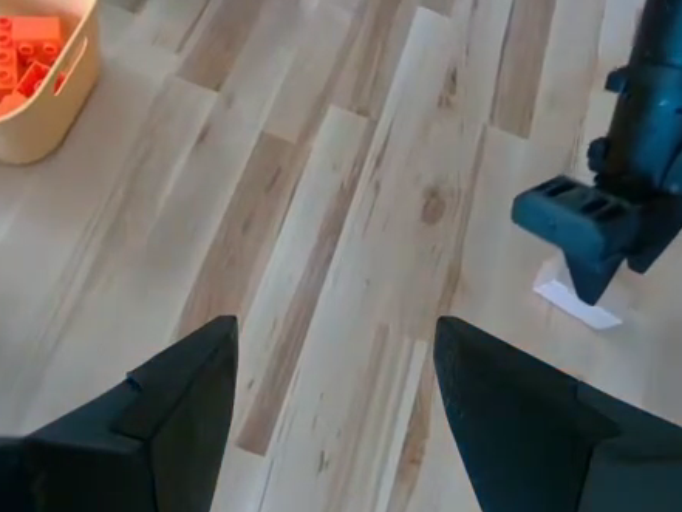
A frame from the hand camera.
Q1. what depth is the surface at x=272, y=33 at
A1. 17.2 inches

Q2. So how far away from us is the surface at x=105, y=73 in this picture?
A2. 15.2 inches

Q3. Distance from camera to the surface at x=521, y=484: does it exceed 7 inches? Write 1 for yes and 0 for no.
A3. 0

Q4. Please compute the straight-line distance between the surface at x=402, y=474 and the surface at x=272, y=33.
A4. 14.6 inches

